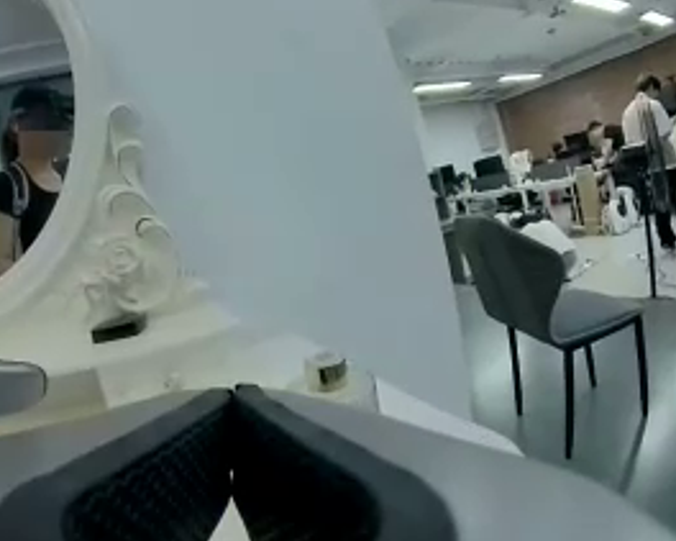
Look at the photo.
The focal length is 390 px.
Estimate how far from the lens point (480, 349) is. Measure in centimeters. Answer in JSON.
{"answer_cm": 218.0}

Which one is closer to the lens, point (352, 129) or point (357, 491), in this image? Answer in JSON.
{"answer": "point (357, 491)"}

How far is point (272, 3) away from point (403, 337), in centimeters? Answer in JSON.
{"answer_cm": 70.1}

How far back from the lens is point (403, 337), in centimeters? Answer in JSON.
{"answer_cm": 79.8}

dist point (357, 491) to point (480, 349), in centimeters? Answer in JSON.
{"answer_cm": 227.8}

Estimate depth: point (272, 3). Measure in centimeters. Answer in JSON.
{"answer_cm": 62.3}

